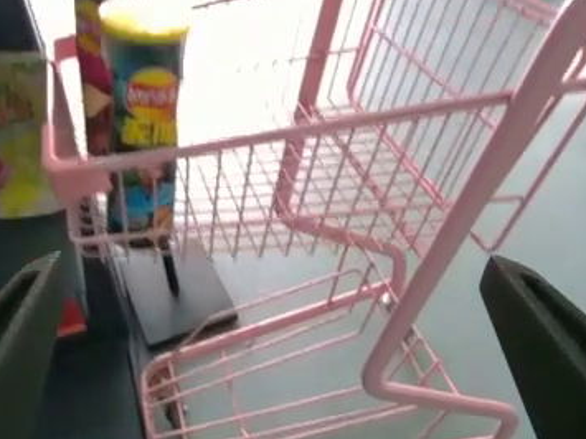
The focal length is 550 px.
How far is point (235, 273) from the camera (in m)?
1.425
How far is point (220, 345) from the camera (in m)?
1.093
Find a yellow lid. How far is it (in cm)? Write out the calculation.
Pixel: (142, 18)
Edge pixels: (101, 18), (189, 18)
Span in the image = 189 - 101 = 88 px
Actual span ≈ 6.2 cm
Depth = focal length · actual span / span in the image = 550 · 6.2 / 88 = 38.8 cm
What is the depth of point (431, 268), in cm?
52.5
